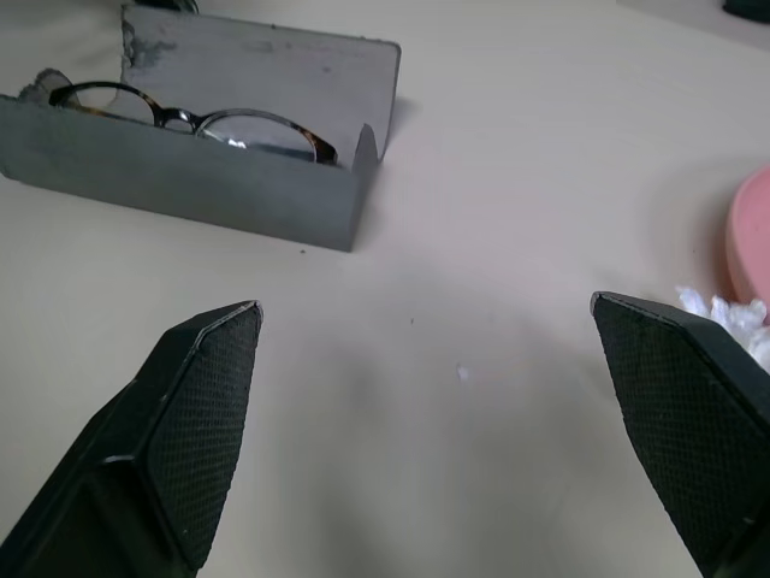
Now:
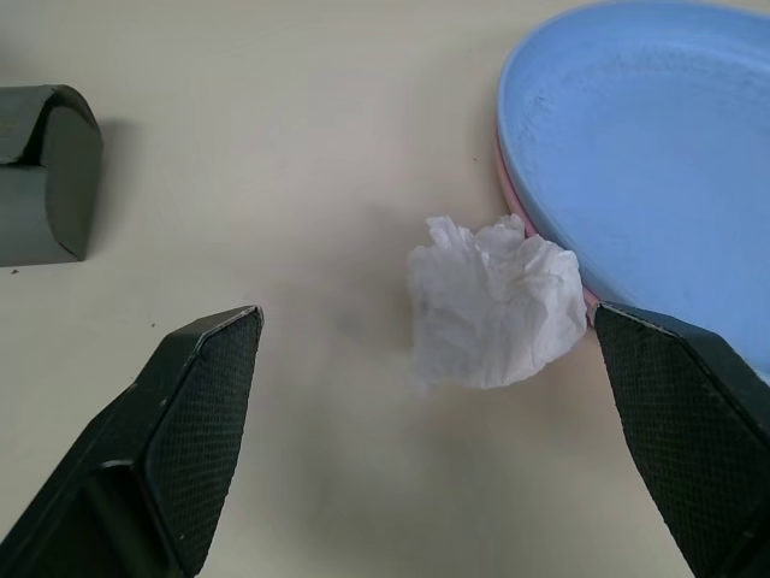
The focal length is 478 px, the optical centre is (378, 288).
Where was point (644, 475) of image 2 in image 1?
on the gripper
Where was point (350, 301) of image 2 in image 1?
[578, 340]
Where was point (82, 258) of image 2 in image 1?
[352, 253]
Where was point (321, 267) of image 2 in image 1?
[552, 307]
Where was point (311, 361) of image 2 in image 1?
[545, 381]
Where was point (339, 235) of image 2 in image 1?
[567, 284]
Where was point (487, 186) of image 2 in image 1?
[705, 272]
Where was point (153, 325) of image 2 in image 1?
[412, 322]
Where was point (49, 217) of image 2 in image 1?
[352, 214]
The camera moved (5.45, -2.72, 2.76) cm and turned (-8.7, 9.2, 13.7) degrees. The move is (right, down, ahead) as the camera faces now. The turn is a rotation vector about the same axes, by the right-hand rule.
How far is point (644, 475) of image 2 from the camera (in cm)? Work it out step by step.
Same point in image 1: it moves with the camera, so can't triangulate
Estimated depth ≈ 8.1 cm
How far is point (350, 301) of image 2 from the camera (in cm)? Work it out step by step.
Same point in image 1: (578, 340)
Lens distortion: small
With the camera's turn undone = (578, 340) rotated by (8.7, -9.2, -13.7) degrees = (491, 229)
Shift in x = 491 - 350 = 141 px
Pixels from centre = 491 - 378 = 113 px
Depth = (focal length · move right - pixels from centre · move ahead) / shift = (478 · 5.45 - 113 · 2.76) / 141 = (2605.1 - 311.88) / 141 = 2293.22 / 141 = 16.3 cm
